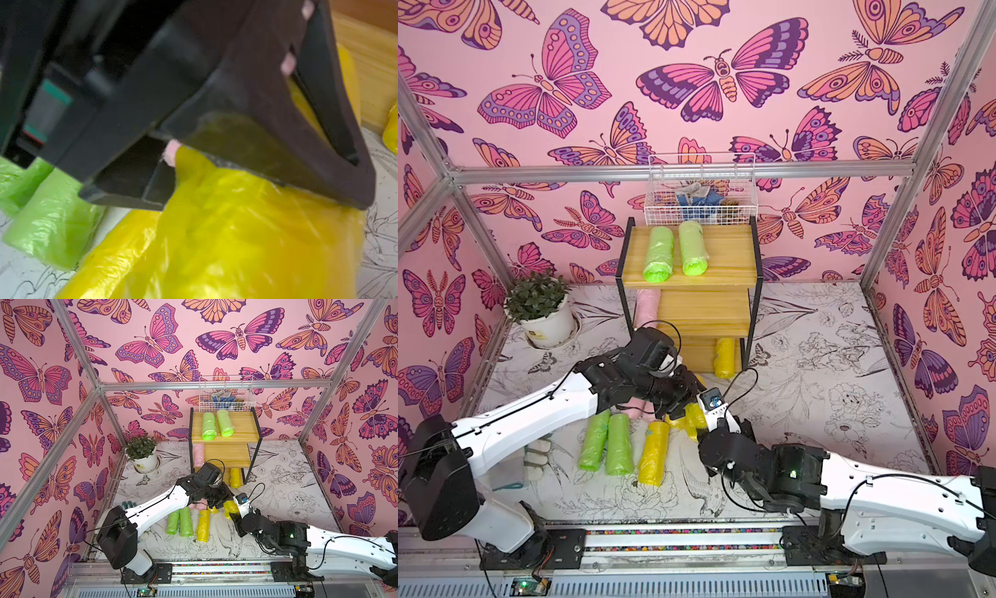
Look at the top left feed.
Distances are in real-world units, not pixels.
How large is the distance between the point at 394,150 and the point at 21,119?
1.010ft

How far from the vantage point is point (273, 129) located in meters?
0.059

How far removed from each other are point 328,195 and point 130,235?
0.701ft

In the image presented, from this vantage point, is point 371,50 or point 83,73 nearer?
point 83,73

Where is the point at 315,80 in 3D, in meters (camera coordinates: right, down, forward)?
(0.036, -0.020, 0.092)

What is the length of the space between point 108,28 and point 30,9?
1.1 cm

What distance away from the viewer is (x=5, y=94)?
0.255 ft

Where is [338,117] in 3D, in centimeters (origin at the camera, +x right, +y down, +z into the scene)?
(4.4, -0.9, 9.2)

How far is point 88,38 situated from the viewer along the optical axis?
2.35 inches

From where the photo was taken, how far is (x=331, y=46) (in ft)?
0.291

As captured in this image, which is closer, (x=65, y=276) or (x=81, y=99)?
(x=81, y=99)

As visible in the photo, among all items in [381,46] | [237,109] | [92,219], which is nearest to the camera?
[237,109]

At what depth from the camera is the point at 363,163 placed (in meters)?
0.093

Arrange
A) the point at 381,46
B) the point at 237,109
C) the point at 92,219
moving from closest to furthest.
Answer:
the point at 237,109 < the point at 92,219 < the point at 381,46

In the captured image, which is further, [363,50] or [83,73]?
[363,50]

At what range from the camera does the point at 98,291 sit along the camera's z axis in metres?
0.247

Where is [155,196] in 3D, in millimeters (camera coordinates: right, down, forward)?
(-13, 14, 104)

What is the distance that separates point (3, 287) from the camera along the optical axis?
0.313 metres

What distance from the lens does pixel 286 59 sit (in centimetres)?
6.5

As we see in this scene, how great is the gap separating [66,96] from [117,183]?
37mm

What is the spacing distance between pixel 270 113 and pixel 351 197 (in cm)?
4.2

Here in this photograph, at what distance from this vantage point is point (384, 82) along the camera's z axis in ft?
1.089
